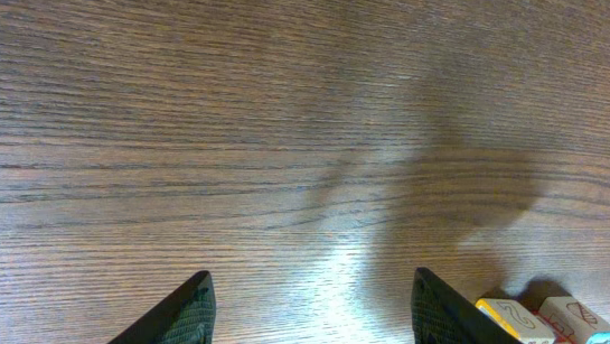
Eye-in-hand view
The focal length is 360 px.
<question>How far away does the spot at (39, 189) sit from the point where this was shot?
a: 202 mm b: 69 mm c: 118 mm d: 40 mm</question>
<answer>c: 118 mm</answer>
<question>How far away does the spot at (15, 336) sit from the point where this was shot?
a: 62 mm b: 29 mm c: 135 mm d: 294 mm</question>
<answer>c: 135 mm</answer>
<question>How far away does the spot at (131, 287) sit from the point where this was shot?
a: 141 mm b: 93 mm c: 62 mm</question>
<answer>a: 141 mm</answer>
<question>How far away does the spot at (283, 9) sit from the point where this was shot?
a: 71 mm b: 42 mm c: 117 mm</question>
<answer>c: 117 mm</answer>
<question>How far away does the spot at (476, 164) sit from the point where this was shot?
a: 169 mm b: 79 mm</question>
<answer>a: 169 mm</answer>
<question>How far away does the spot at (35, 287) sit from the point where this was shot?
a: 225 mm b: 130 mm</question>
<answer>b: 130 mm</answer>
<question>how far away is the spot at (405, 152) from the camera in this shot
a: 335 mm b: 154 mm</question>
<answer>b: 154 mm</answer>
